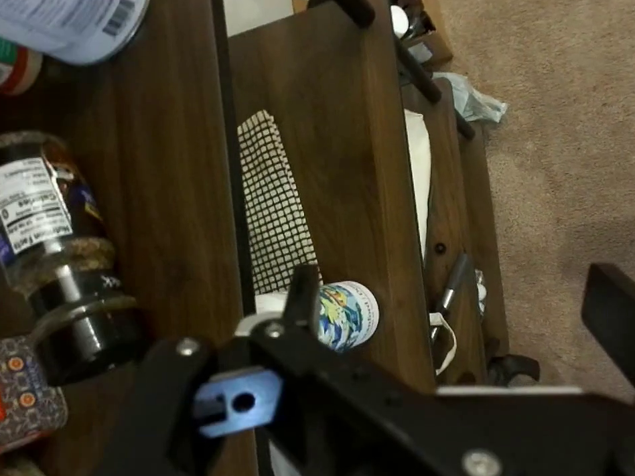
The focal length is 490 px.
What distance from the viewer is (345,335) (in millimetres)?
500

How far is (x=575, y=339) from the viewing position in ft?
3.741

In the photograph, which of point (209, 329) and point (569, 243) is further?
point (569, 243)

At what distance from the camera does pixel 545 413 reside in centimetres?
8.8

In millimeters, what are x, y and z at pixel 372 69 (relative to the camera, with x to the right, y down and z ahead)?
(68, -208, 603)

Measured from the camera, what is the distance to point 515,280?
1211mm

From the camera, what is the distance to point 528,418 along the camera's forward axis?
0.284ft

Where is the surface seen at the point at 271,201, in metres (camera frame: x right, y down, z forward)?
(-0.060, -0.049, 0.663)

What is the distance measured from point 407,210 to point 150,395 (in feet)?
1.661

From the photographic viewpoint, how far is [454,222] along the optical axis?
0.896 metres

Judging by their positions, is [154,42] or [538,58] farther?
[538,58]

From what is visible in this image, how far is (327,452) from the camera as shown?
99 millimetres

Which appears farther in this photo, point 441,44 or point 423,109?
point 441,44

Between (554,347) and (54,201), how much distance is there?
1.183 m

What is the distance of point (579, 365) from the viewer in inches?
44.66

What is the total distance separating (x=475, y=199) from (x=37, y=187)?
1.086 m

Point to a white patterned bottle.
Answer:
(347, 314)

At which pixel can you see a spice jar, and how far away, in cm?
(46, 218), 26.3 cm

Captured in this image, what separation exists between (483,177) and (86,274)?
110.9cm
